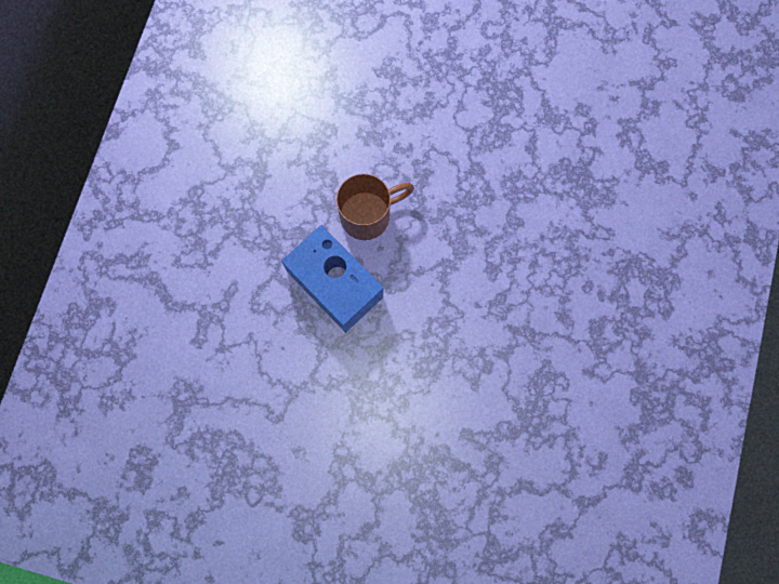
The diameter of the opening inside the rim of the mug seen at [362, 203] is 7.6 centimeters.
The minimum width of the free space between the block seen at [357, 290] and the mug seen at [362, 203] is 2.8 centimeters.
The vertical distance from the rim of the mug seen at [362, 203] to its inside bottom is 7.9 centimeters.
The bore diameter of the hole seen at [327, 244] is 1.5 centimeters.
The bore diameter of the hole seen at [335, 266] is 3.3 centimeters.
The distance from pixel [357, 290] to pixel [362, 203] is 16.5 centimeters.
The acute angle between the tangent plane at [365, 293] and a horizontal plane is 1°.
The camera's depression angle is 78°.
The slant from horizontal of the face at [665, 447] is 0°.
